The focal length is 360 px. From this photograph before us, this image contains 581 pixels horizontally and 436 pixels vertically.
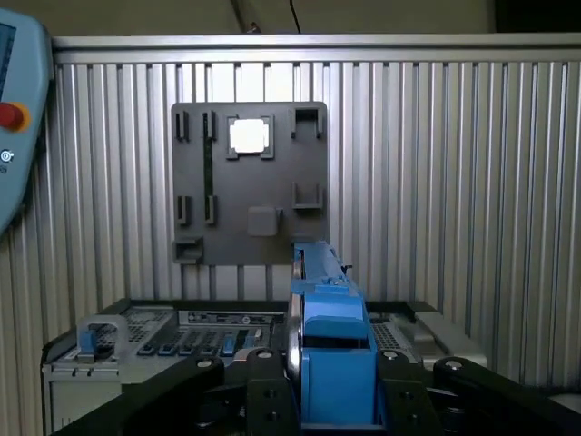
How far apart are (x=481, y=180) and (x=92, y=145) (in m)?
0.529

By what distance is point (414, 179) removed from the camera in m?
0.485

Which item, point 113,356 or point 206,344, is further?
point 206,344

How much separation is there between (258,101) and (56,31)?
1.256 meters

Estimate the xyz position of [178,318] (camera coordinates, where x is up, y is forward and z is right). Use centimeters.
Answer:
(-12.5, 47.2, -14.7)

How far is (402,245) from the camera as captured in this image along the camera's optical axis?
1.599 feet

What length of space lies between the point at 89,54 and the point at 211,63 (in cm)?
16.3

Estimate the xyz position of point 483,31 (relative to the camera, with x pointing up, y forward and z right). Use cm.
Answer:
(69.0, 128.0, 69.6)

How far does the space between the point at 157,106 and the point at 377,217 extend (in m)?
0.330

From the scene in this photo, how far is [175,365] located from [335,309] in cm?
5.2

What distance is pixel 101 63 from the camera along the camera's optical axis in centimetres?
47.6

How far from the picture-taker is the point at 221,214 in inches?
18.91

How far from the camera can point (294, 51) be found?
1.562 feet

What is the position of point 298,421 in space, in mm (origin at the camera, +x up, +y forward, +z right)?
(-44, 80, 2)

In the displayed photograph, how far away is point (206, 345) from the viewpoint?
0.377 meters

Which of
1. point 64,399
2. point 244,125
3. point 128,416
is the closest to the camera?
point 128,416

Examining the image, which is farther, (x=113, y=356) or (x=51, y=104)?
(x=51, y=104)

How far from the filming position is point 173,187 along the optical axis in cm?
47.8

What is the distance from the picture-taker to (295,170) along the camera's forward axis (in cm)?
47.6

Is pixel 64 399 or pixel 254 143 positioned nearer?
pixel 64 399

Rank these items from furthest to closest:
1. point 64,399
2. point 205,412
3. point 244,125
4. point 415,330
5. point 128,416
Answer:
1. point 244,125
2. point 415,330
3. point 64,399
4. point 205,412
5. point 128,416

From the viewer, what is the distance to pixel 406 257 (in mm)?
488

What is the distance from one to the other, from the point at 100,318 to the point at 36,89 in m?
0.299
